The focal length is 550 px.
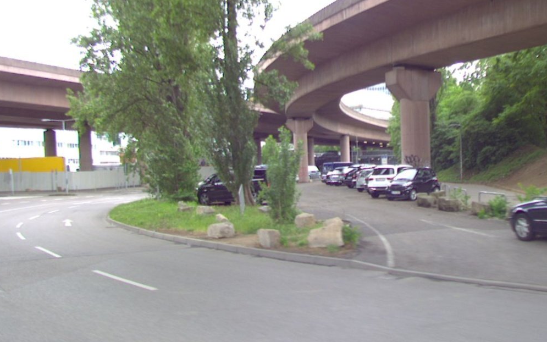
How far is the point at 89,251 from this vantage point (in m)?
14.6

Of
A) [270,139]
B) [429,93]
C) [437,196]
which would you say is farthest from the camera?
[429,93]

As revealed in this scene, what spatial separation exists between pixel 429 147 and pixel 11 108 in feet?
178

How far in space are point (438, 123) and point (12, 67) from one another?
4565 cm

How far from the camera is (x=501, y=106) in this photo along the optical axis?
1762 inches

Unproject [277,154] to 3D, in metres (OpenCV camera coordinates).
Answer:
(0.16, -0.52, 18.20)

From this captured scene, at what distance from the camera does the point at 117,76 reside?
104ft

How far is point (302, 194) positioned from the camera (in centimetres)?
1790

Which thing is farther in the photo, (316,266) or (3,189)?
(3,189)

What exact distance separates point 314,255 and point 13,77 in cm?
6059

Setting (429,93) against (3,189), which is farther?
(3,189)

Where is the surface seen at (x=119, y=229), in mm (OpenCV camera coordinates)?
(-6225, 2341, 22916)

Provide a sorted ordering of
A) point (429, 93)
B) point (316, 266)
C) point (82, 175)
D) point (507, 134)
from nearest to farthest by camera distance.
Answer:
point (316, 266)
point (429, 93)
point (507, 134)
point (82, 175)

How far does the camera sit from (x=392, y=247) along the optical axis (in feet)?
39.1

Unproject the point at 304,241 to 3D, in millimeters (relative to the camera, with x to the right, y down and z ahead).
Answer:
(802, 1698, 13520)

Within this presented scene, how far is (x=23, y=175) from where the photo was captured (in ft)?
247

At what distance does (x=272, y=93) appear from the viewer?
2279 centimetres

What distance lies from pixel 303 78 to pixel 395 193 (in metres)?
31.1

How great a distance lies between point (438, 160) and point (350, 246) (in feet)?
132

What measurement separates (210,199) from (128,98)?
7.65 meters

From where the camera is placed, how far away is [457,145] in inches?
1795

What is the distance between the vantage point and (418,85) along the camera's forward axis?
1452 inches

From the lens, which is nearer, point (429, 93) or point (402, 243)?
point (402, 243)
